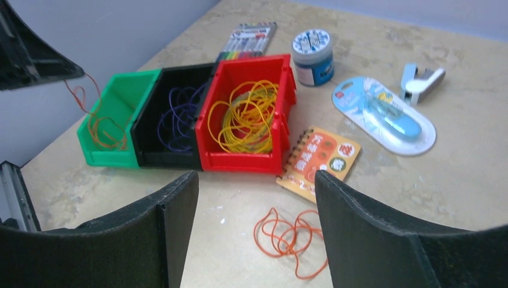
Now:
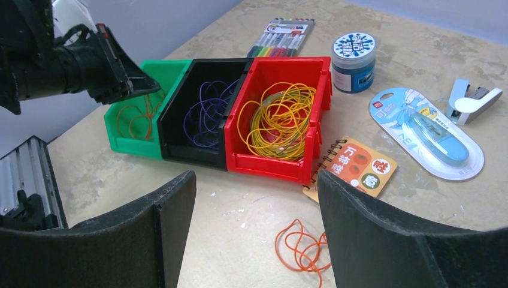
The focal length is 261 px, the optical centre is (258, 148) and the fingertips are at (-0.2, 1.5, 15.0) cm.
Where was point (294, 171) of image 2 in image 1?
[266, 163]
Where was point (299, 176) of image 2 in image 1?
[271, 167]
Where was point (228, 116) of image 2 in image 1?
[198, 117]
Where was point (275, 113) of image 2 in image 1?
[243, 111]
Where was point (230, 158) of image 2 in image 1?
[204, 158]
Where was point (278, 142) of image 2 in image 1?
[249, 138]
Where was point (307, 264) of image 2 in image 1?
[285, 248]
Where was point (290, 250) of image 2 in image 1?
[268, 237]
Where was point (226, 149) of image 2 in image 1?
[200, 150]
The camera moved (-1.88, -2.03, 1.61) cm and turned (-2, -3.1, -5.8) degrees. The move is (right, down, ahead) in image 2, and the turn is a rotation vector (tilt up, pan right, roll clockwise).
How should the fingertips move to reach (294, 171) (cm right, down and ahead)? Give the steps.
Same point in image 1: (266, 163)
Lens distortion: small
With the camera's turn undone = (266, 163) rotated by (2, 3.1, 5.8) degrees = (279, 155)
Parallax in y = 155 - 171 = -16 px
Pixels from centre = 155 - 148 = 7 px
Depth = (focal length * move down - pixels from centre * move ahead) / parallax = (261 * (-2.03) - 7 * 1.61) / (-16) = (-529.83 - 11.27) / (-16) = -541.1 / (-16) = 33.8 cm
Right of the camera = (x - centre x) * depth / focal length = (294 - 258) * 33.8 / 261 = 4.7 cm
Down from the camera = (y - centre y) * depth / focal length = (171 - 148) * 33.8 / 261 = 3.0 cm
Offset = (right, down, depth) - fingertips = (4.7, 3.0, 33.8) - (-0.2, 1.5, 15.0) = (4.9, 1.5, 18.8) cm
Would the fingertips close on that exact spot? no
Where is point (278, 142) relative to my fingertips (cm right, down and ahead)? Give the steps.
Same point in image 1: (249, 138)
Lens distortion: small
With the camera's turn undone = (249, 138) rotated by (2, 3.1, 5.8) degrees = (265, 129)
Parallax in x = 265 - 278 = -13 px
Pixels from centre = 265 - 258 = 7 px
Depth = (focal length * move right - pixels from centre * move ahead) / parallax = (261 * (-1.88) - 7 * 1.61) / (-13) = (-490.68 - 11.27) / (-13) = -501.95 / (-13) = 38.6 cm
Right of the camera = (x - centre x) * depth / focal length = (278 - 258) * 38.6 / 261 = 3.0 cm
Down from the camera = (y - centre y) * depth / focal length = (142 - 148) * 38.6 / 261 = -0.9 cm
Offset = (right, down, depth) - fingertips = (3.0, -0.9, 38.6) - (-0.2, 1.5, 15.0) = (3.2, -2.4, 23.6) cm
Would the fingertips close on that exact spot? no
